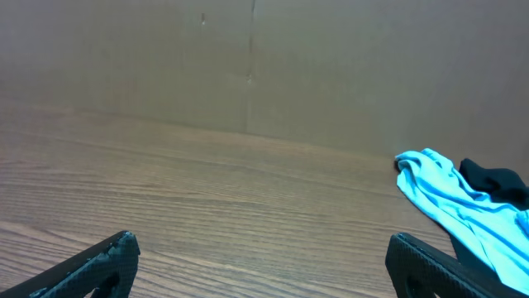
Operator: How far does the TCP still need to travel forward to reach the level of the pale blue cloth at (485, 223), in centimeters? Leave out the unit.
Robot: 23.3
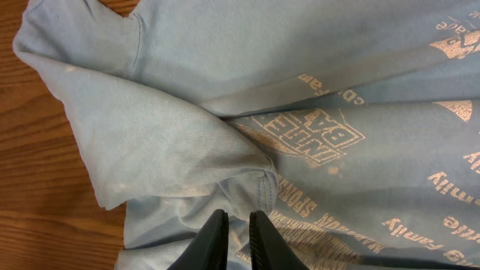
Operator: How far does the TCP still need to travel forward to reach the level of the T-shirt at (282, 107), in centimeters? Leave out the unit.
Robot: 7.3
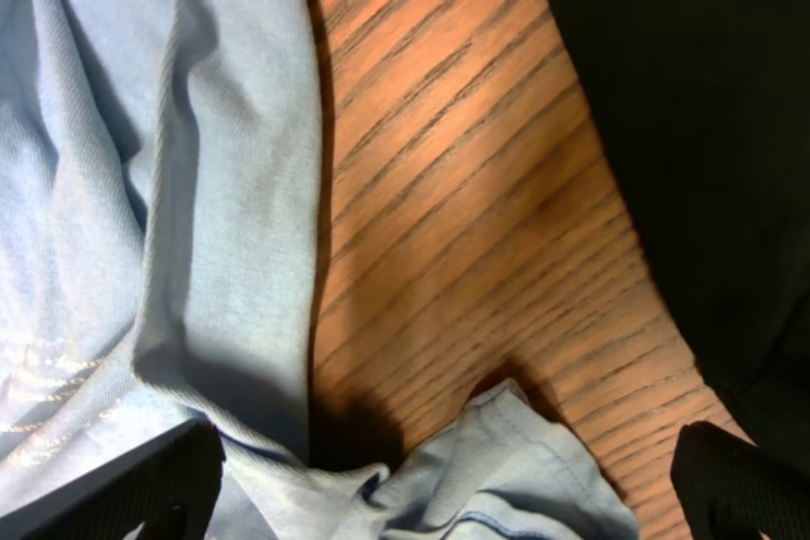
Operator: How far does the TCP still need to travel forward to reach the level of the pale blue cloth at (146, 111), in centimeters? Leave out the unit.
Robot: 8.5
